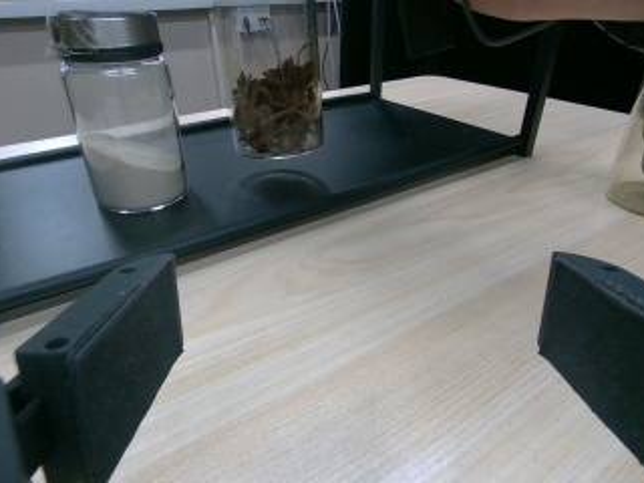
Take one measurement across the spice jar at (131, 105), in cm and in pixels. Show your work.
True size: about 5.3 cm
Edge pixels: (76, 118), (172, 96)
Apparent size = sqrt((172 - 76)^2 + (118 - 96)^2) = 98 px
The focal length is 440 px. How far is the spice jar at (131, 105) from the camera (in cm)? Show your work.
Depth = focal length * true size / apparent size = 440 * 5.3 / 98 = 23.8 cm
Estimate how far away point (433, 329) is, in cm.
19.0
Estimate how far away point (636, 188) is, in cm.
27.2
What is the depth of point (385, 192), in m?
0.307
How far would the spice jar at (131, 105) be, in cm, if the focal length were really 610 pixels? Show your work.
Depth = focal length * true size / apparent size = 610 * 5.3 / 98 = 33.0 cm
